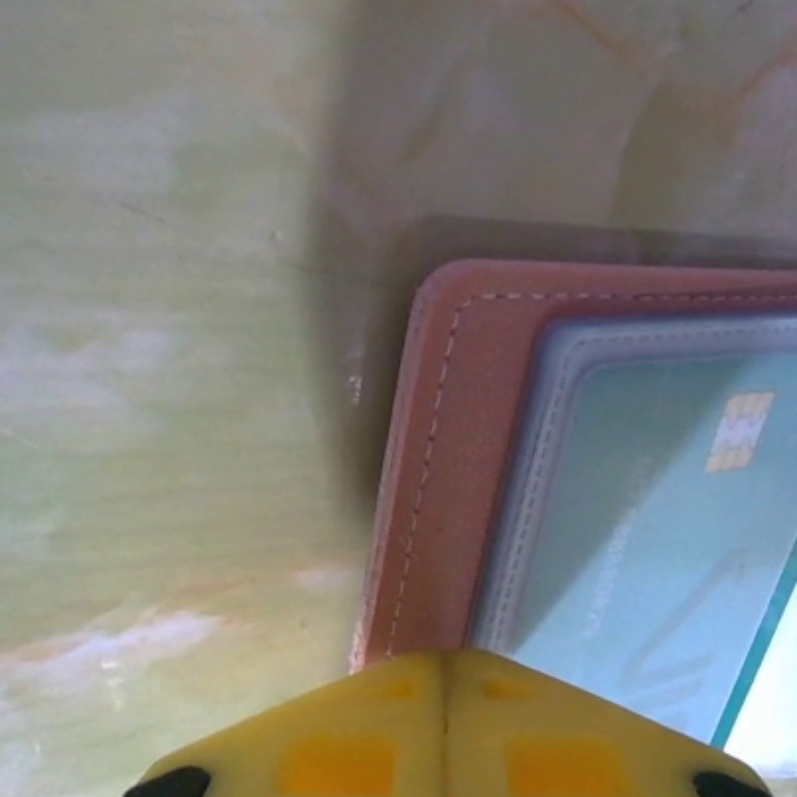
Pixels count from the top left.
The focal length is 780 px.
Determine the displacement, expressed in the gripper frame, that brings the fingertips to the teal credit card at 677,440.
2.8 centimeters to the right / 2.2 centimeters up / 1.2 centimeters forward

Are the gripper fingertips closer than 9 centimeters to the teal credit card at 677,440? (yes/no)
Yes

